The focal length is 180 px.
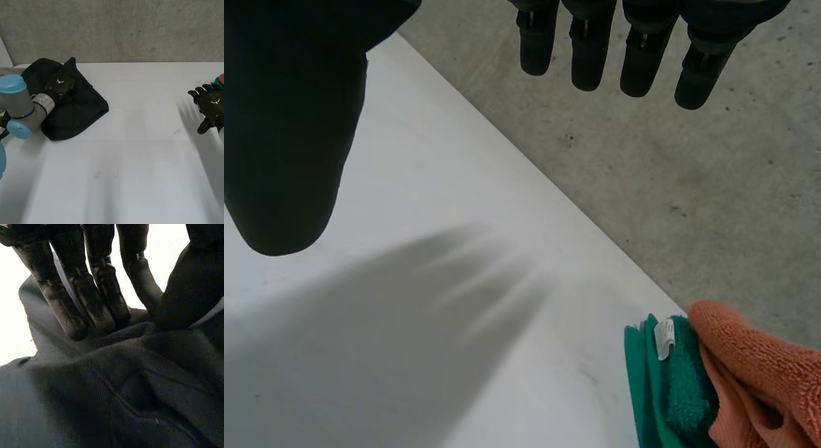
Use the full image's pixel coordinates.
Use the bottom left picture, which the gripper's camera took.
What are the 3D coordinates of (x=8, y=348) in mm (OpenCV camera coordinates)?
(-224, 27, 416)

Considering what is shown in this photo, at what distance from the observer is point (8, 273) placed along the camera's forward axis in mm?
420

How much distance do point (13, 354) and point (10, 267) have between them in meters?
0.19

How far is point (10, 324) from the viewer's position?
0.42 m

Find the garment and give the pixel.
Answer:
[163,387]

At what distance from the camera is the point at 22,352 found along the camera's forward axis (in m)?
0.43

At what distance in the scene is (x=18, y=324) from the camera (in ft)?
1.40

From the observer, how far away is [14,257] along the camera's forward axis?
1.399 ft

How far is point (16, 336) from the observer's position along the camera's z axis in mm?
423

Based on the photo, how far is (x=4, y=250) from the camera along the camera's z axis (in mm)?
419

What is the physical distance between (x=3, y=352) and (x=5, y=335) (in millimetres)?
38

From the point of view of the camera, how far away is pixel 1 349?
410mm

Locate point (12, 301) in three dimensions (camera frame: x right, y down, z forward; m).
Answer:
(-0.219, -0.077, 0.422)
